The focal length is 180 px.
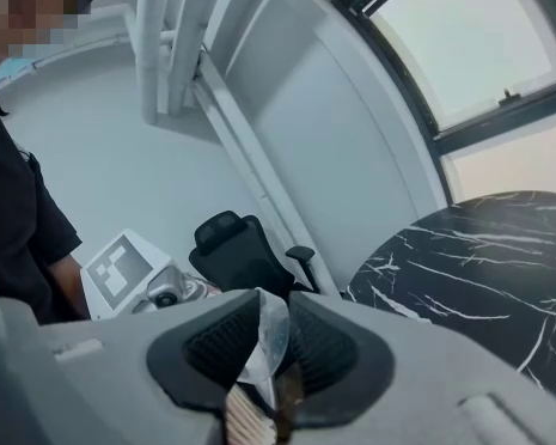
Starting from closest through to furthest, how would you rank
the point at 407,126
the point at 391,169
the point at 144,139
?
the point at 407,126 < the point at 391,169 < the point at 144,139

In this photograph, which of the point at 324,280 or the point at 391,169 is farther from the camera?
the point at 324,280

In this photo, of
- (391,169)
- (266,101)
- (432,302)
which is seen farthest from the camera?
(266,101)

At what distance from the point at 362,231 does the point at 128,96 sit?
74.68 inches

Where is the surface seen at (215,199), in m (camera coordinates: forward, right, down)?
(1.288, -0.464, -0.169)

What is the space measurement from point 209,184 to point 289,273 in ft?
2.848

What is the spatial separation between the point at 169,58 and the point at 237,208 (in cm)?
121.5

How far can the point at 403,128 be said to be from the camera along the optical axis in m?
0.525

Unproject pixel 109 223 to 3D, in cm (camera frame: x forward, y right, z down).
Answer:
(88.4, -105.3, 3.1)

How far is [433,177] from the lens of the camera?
606 mm

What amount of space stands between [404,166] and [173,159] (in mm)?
1386

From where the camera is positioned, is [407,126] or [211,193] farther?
[211,193]

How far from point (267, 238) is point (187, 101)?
125.9 cm

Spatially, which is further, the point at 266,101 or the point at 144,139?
the point at 144,139

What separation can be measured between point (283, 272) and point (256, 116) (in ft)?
3.405

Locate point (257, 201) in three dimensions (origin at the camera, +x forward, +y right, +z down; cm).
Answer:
(109.2, -12.5, -12.7)

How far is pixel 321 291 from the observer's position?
1102 millimetres

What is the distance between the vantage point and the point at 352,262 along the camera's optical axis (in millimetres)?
1127

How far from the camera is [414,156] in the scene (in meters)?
0.551

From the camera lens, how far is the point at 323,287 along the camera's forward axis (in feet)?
3.564

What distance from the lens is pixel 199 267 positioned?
1082 mm

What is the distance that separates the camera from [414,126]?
59.2 centimetres

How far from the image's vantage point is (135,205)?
985 mm
